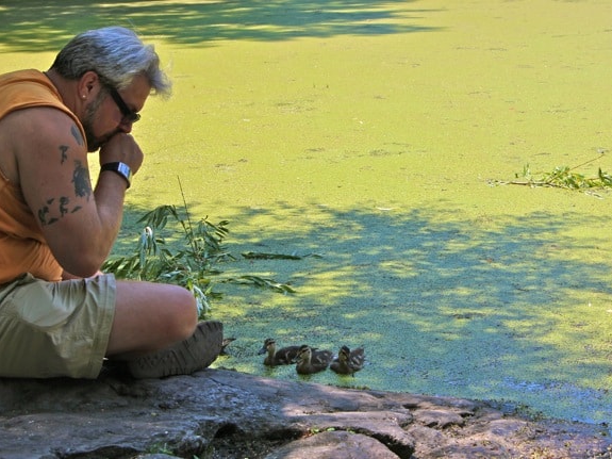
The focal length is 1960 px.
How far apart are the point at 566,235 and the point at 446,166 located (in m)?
1.47

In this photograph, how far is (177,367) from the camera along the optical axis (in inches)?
139

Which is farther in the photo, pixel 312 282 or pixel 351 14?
pixel 351 14

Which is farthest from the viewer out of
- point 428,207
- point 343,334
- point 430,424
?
point 428,207

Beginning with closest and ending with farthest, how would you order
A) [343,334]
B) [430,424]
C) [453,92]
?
[430,424] < [343,334] < [453,92]

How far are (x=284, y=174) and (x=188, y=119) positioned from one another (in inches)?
69.6

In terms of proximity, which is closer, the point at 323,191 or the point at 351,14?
the point at 323,191

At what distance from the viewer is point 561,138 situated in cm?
777

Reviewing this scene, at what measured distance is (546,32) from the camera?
41.7 feet

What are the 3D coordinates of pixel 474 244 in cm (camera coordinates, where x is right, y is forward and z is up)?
(48, 562, -4)

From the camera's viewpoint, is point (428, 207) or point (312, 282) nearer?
point (312, 282)

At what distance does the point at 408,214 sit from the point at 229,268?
999 millimetres

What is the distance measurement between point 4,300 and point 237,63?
8.08 meters

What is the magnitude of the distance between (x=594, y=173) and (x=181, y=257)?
2.10 metres

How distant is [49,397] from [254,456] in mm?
389

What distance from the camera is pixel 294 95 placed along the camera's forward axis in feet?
31.3

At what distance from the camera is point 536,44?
1185cm

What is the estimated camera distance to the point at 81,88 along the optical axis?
3.29 metres

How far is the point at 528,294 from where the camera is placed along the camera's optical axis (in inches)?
193

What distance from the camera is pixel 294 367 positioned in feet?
13.5

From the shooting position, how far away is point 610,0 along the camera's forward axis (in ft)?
51.2

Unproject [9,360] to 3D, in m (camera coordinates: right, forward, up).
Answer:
(-0.49, 3.23, -0.22)

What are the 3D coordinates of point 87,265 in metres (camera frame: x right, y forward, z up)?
(-0.35, 3.18, -0.06)
